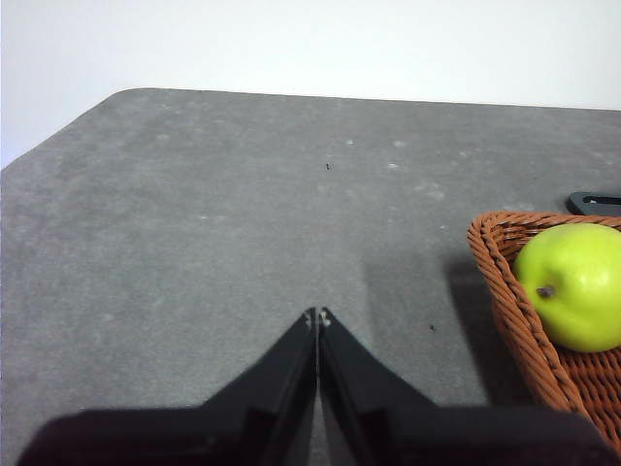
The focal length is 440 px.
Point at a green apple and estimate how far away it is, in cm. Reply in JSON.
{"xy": [568, 267], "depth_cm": 23.4}
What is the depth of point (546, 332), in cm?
24.6
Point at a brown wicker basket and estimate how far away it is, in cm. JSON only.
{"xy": [568, 381], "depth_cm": 18.9}
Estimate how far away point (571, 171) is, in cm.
52.6
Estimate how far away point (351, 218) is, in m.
0.41
